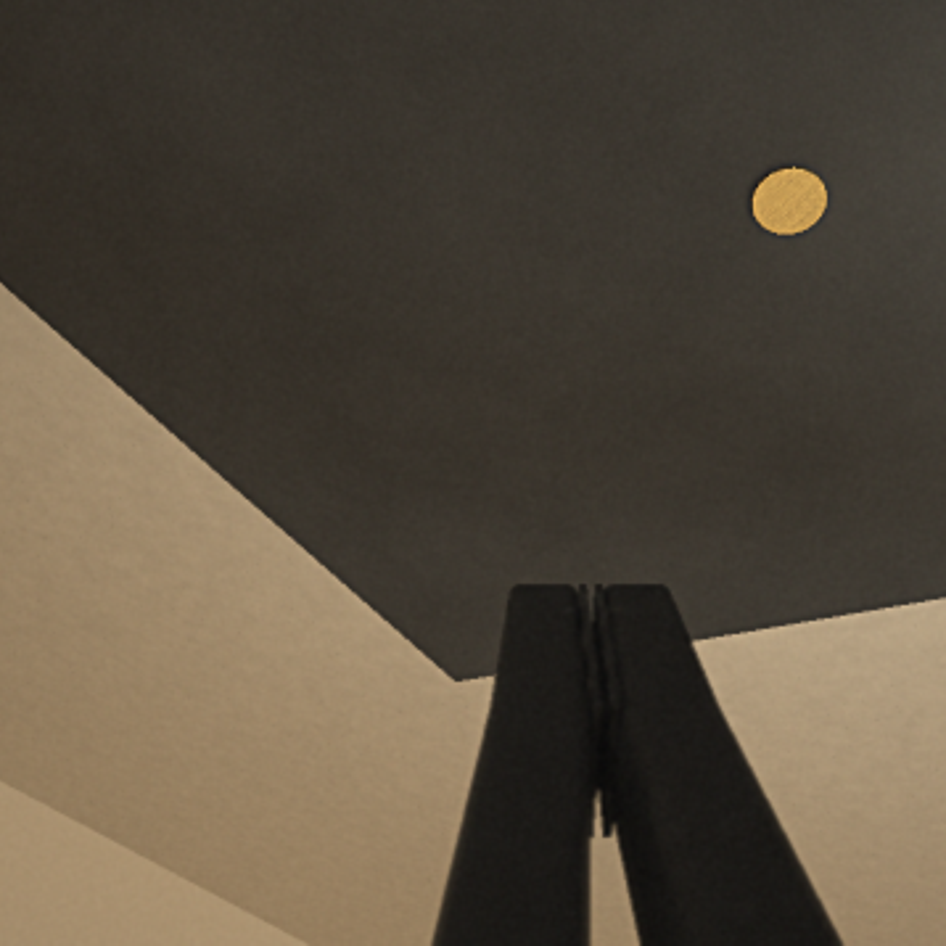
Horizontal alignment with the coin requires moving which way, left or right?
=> right
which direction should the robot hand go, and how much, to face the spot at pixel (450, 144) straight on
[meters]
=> left 0.035 and up 0.046
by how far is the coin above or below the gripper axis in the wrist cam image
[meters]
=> up 0.030
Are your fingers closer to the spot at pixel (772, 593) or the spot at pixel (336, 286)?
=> spot at pixel (336, 286)
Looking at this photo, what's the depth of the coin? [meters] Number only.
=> 0.289
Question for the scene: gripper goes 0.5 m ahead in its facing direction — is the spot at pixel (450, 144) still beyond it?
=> no
